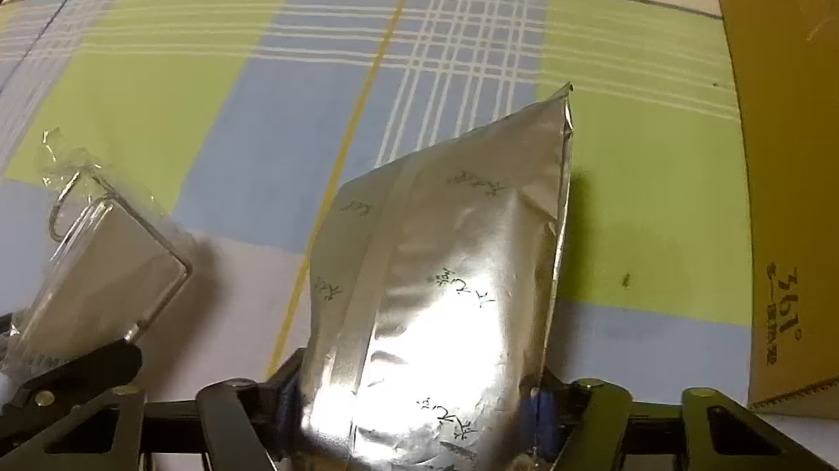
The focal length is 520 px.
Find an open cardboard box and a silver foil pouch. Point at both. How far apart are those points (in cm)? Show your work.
Open cardboard box: at (828, 90), depth ≈ 11.3 cm
Silver foil pouch: at (449, 298), depth ≈ 10.4 cm
Difference across the image ≈ 13.1 cm
Depth difference = 11.3 − 10.4 = 0.9 cm
Distance = √(difference across the image² + depth difference²) = √(13.1² + 0.9²) = 13.1 cm
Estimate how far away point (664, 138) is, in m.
0.196
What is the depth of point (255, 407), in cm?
9.5
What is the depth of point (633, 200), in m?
0.186
